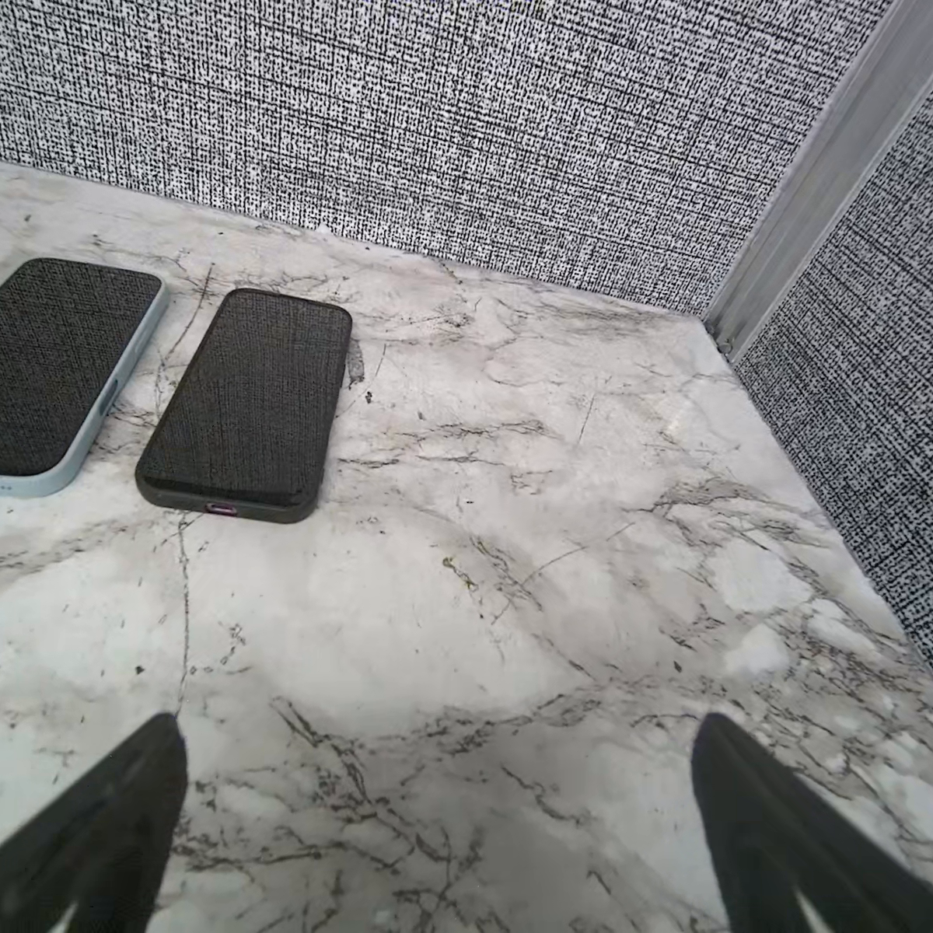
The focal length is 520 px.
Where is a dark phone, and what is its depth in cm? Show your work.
Location: (246, 405)
Edges: (175, 391), (332, 423)
Size in the image = sqrt((332 - 175)^2 + (423 - 391)^2) = 160 px
Physical size: about 7.5 cm
Depth = focal length * physical size / size in the image = 520 * 7.5 / 160 = 24.4 cm
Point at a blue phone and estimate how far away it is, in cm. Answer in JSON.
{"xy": [11, 372], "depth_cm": 23.4}
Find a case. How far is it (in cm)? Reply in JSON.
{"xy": [274, 511], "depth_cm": 22.1}
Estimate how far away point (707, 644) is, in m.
0.23
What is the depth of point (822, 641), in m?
0.24
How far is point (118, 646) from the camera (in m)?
0.18
